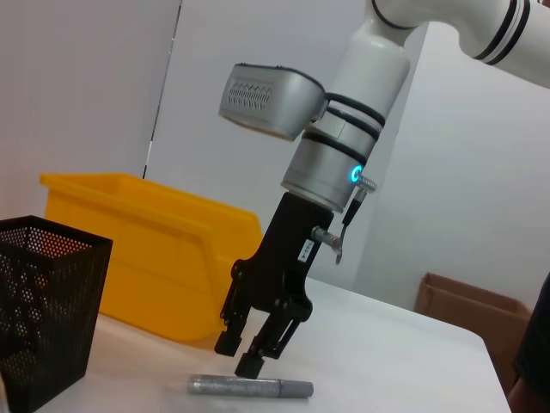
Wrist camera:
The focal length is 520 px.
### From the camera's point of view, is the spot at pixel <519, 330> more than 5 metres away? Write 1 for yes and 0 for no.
0

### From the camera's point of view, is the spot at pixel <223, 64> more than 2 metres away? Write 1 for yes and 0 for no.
0

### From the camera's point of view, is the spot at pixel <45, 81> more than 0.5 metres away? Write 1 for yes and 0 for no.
1

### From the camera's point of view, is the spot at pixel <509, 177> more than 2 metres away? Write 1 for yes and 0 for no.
1

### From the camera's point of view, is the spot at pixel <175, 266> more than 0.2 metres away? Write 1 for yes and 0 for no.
1

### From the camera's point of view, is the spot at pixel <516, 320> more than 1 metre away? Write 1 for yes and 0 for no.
1

